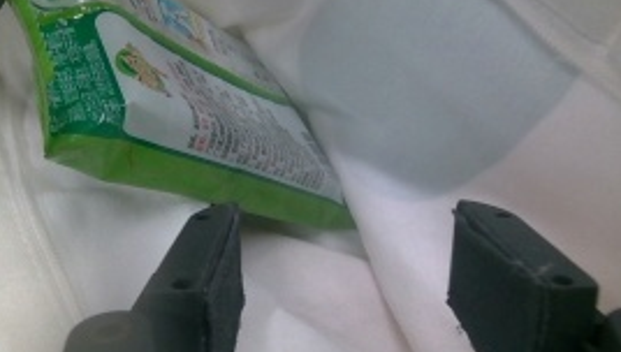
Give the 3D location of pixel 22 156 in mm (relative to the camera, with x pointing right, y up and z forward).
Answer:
(-107, 7, 186)

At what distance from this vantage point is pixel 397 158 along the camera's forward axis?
18.6 cm

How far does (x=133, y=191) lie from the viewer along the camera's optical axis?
16.0cm

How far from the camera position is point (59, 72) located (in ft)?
0.443

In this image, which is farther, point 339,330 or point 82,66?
point 339,330

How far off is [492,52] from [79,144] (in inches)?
4.70

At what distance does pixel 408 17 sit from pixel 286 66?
0.215ft

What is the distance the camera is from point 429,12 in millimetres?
168

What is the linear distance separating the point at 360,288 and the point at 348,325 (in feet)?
0.048

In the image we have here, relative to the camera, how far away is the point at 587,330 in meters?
0.070

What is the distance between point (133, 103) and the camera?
133 millimetres

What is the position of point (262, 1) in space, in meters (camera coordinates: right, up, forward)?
(-0.021, 0.076, 0.224)

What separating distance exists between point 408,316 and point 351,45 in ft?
0.337

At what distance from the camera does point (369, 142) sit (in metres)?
0.195

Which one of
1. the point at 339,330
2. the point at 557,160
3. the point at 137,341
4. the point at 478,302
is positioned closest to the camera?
the point at 137,341

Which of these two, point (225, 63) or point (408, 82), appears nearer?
point (408, 82)

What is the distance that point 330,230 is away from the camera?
0.204 meters

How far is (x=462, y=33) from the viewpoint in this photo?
161mm

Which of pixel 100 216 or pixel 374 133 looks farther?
pixel 374 133

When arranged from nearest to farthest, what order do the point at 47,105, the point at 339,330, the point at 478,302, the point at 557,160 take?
the point at 478,302, the point at 47,105, the point at 557,160, the point at 339,330

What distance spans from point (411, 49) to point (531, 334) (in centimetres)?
12.3

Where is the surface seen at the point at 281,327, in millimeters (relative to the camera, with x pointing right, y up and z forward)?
(-10, -51, 167)

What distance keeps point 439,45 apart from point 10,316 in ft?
0.497
